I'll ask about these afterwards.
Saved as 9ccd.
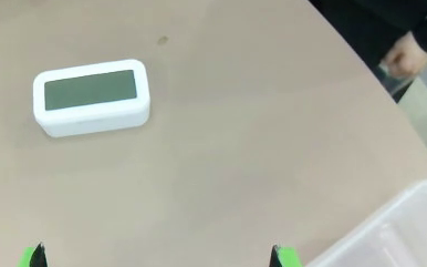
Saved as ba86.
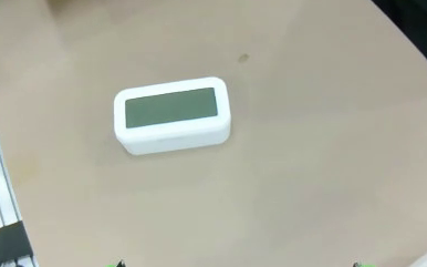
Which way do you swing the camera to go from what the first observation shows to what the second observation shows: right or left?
left
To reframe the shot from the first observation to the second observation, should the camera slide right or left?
left
